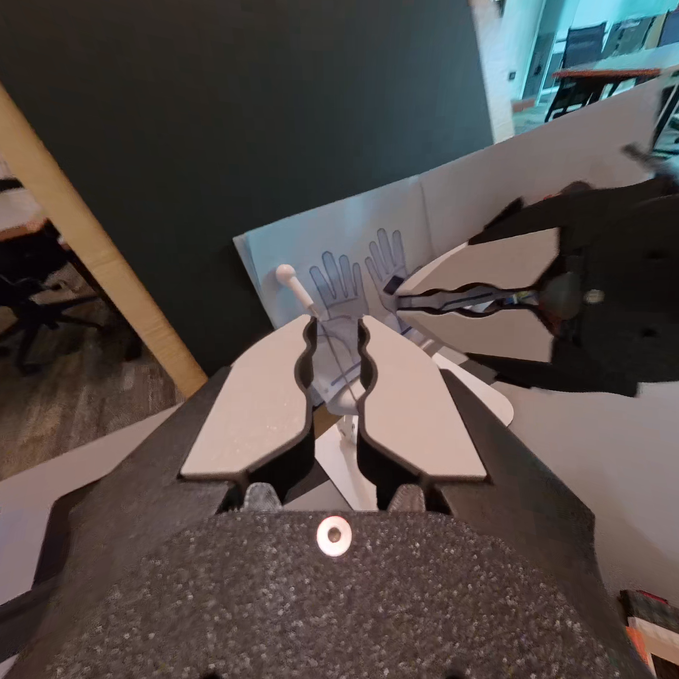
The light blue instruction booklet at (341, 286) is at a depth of 17.5 centimetres.
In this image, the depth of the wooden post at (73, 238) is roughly 11.1 centimetres.
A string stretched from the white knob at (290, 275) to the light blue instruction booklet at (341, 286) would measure 3.7 centimetres.
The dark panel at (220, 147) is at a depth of 13.3 centimetres.
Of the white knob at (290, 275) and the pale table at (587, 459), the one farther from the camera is the pale table.
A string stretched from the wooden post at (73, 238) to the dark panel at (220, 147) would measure 7.3 centimetres.
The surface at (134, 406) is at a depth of 134.2 centimetres.
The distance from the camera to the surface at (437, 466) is 6.5 centimetres.
